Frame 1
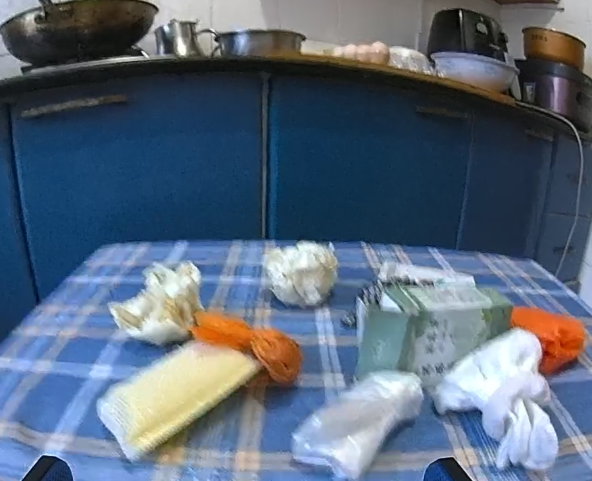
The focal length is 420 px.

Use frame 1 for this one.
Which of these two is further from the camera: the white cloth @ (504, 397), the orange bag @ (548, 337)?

The orange bag.

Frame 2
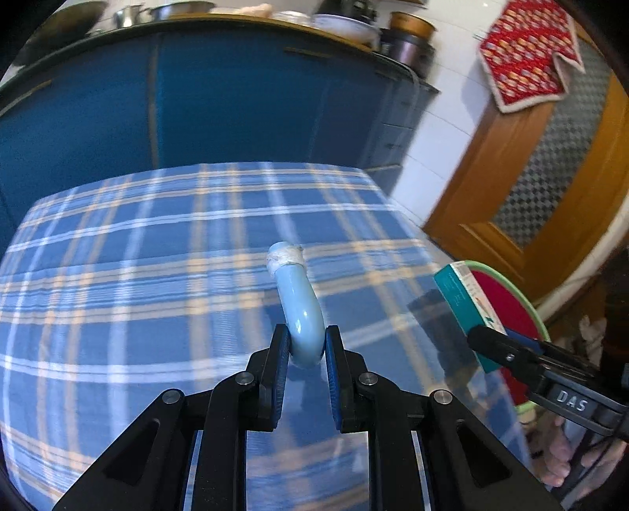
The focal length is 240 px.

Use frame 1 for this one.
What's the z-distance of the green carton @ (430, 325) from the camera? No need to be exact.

Somewhere near 224 mm.

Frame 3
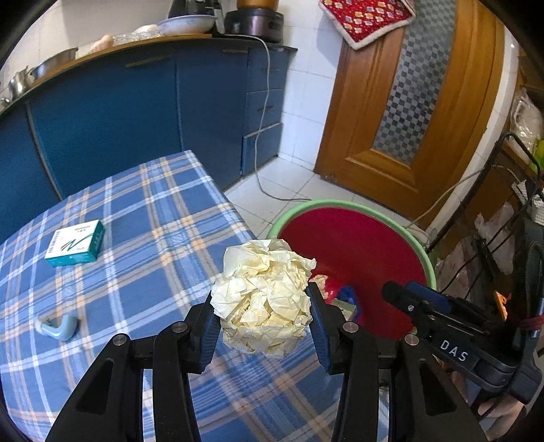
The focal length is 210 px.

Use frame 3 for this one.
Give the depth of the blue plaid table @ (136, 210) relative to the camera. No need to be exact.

I'd say 232 mm.

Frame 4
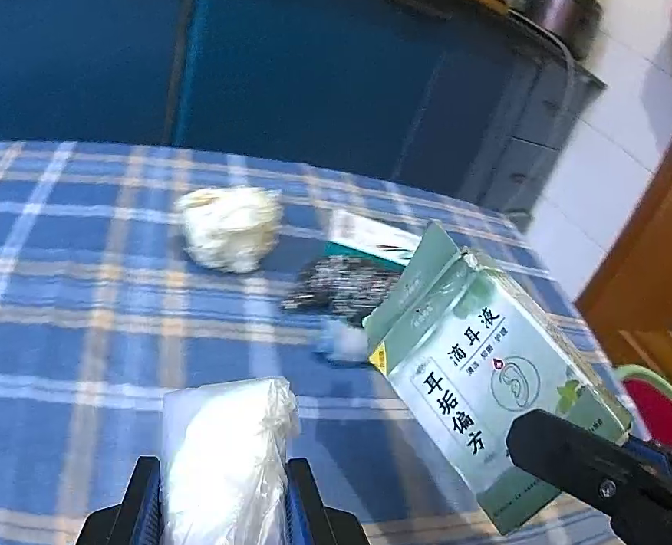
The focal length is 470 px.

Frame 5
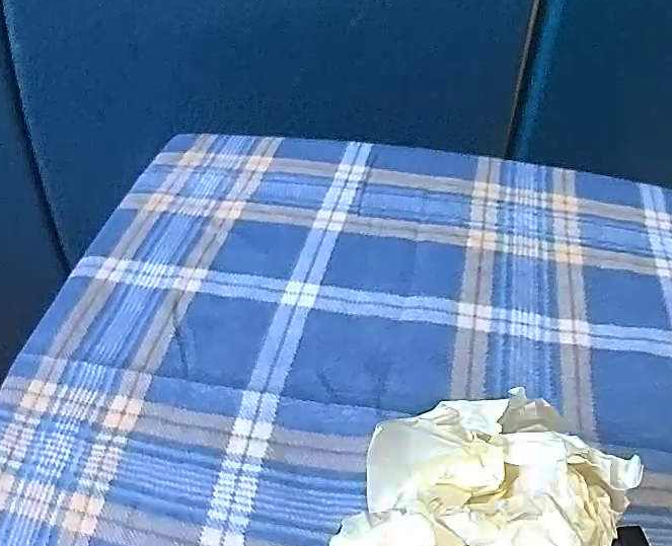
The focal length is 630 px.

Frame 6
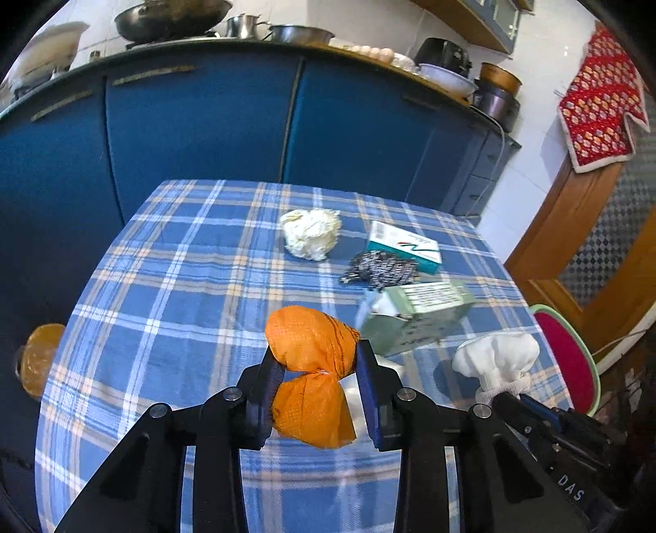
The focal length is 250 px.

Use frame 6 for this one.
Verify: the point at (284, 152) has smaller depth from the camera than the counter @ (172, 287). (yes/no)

no

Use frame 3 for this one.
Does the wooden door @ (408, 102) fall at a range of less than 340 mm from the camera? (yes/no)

no

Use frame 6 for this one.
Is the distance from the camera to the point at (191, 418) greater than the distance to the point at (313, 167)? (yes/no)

no

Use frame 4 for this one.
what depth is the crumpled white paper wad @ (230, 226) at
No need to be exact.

Somewhere near 252 mm.

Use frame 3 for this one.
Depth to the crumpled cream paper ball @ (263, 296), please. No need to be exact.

Depth: 94 mm.

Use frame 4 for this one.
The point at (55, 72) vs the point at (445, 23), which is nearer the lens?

The point at (55, 72) is closer to the camera.

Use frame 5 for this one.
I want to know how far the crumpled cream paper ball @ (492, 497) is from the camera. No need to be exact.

Around 98 mm.

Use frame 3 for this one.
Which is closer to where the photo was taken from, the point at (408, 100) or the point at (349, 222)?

The point at (349, 222) is nearer.

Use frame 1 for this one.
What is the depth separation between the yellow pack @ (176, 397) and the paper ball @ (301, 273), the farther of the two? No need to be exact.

About 125 mm.

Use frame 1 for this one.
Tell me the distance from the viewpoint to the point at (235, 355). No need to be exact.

Depth: 218 mm.

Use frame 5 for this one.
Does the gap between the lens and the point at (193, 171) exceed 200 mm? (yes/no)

yes

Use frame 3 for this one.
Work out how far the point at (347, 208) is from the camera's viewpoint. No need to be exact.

Looks like 322 mm.

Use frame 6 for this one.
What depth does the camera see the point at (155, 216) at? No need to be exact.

I'd estimate 267 mm.

